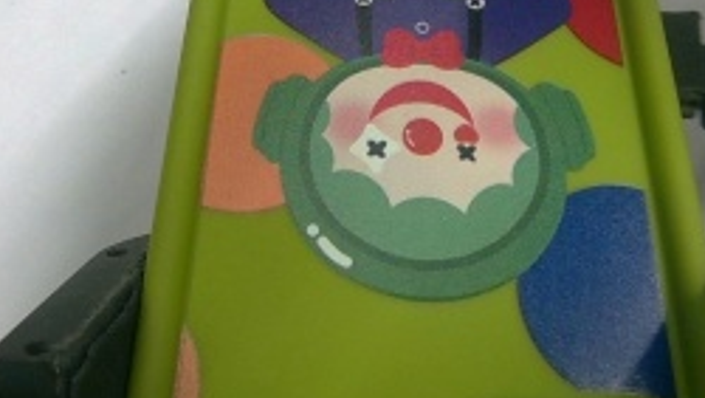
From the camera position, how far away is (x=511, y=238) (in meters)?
0.076

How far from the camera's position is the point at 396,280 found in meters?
0.075

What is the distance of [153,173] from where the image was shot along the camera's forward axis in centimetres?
17.0

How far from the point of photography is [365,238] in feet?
0.253

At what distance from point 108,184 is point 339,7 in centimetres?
10.5

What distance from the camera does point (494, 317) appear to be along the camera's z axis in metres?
0.073

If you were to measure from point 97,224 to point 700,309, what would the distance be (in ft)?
0.470

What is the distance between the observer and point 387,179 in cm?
8.0

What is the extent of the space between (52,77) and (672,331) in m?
0.171

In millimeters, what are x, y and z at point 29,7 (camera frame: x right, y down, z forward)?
(-96, -57, 186)

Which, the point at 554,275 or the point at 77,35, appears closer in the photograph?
the point at 554,275

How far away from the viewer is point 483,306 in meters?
0.074

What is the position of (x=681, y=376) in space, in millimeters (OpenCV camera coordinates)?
(39, 21, 70)

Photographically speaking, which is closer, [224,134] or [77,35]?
[224,134]

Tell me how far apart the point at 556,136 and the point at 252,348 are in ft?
0.157

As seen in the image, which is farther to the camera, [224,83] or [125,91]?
[125,91]

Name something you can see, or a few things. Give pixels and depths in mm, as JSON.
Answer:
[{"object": "case", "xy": [427, 314], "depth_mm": 73}]

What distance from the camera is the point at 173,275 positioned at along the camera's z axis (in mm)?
76
